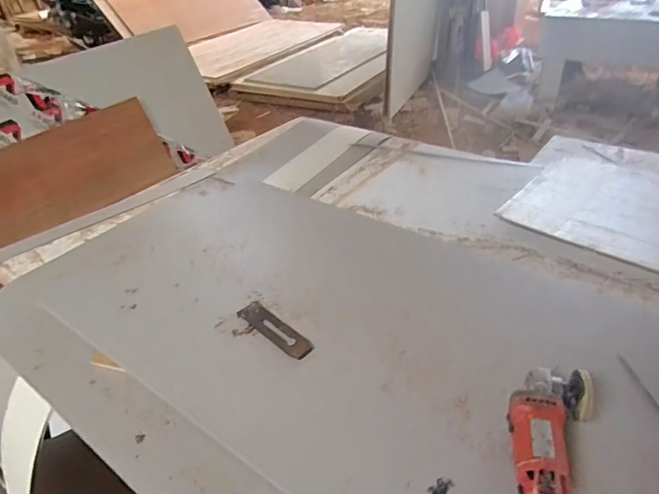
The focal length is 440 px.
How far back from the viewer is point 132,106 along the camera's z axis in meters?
2.612

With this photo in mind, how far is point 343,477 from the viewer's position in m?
0.593

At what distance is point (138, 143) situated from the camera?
8.608 ft

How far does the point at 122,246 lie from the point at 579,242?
103.7 cm

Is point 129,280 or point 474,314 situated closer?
point 474,314

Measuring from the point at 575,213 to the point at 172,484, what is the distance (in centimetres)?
105.2

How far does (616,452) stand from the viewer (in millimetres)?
559

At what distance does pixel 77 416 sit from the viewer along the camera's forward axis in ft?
2.438

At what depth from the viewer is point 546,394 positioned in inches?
22.63

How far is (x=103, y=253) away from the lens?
98.3 cm

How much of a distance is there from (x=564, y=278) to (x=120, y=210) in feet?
4.051

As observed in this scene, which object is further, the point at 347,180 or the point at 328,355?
the point at 347,180

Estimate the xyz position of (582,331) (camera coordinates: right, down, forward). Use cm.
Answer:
(43.3, 14.5, 73.4)

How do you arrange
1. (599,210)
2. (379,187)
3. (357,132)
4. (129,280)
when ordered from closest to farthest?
(129,280) → (599,210) → (379,187) → (357,132)

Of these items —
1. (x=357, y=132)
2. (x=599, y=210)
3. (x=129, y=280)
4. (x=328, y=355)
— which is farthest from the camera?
(x=357, y=132)

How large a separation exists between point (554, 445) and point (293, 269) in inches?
22.44

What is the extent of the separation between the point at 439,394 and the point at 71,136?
2502 mm

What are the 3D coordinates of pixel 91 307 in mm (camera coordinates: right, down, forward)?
(-462, 119, 890)

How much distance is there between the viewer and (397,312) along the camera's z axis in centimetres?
79.5

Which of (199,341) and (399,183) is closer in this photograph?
(199,341)

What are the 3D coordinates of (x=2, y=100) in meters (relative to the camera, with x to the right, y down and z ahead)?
(-1.599, -0.717, 2.260)

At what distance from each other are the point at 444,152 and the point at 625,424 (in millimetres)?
1079

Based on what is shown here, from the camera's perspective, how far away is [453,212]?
1176 millimetres
